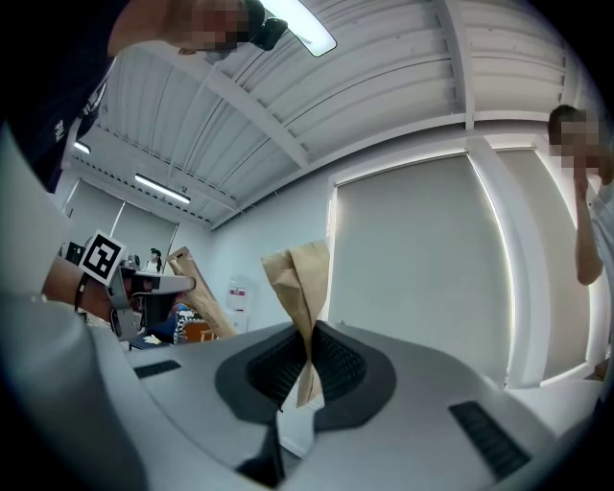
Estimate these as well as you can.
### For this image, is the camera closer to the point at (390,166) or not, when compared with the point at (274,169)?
Yes.

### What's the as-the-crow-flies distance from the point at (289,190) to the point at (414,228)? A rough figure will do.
approx 6 feet

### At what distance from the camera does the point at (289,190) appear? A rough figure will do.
It's about 7 feet away.

